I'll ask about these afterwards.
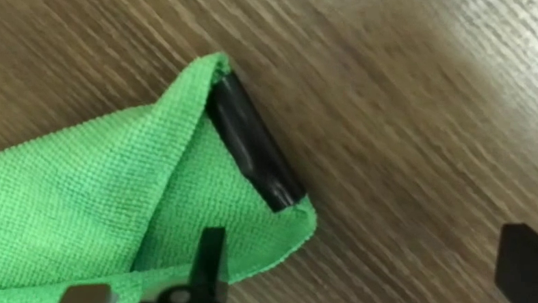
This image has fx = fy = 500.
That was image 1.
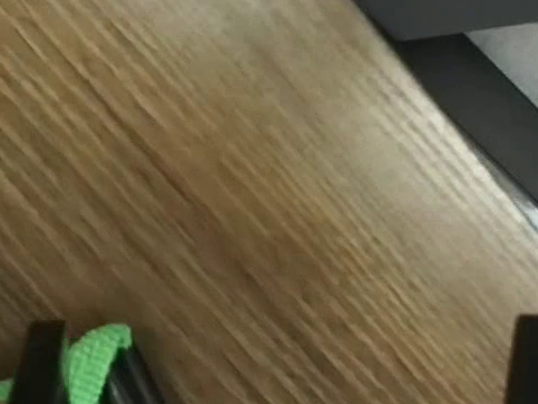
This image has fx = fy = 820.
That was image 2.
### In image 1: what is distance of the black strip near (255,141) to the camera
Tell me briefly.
Around 6.8 inches.

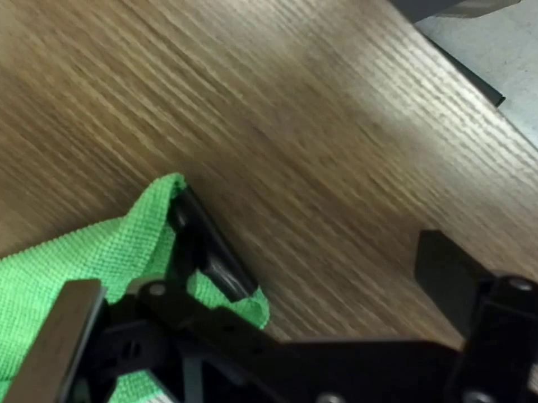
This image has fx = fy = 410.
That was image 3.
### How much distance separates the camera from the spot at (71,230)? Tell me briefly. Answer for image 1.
Looks like 7.1 inches.

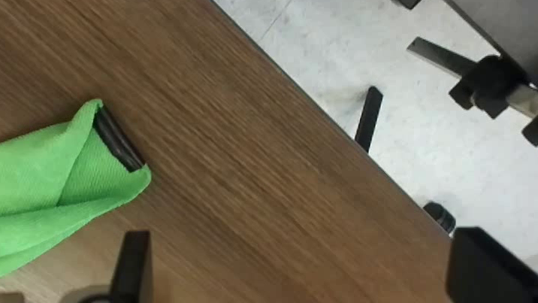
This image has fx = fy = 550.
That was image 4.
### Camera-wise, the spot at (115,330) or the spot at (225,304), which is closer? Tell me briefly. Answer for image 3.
The spot at (115,330) is nearer.

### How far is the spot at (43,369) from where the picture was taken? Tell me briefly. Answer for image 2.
The camera is 5.1 inches from the spot at (43,369).

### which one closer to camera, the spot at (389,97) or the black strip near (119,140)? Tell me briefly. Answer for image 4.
The closer one is the black strip near (119,140).

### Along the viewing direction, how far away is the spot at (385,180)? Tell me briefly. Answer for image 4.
The camera is 16.1 inches from the spot at (385,180).

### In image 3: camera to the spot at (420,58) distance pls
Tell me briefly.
5.9 inches, roughly.

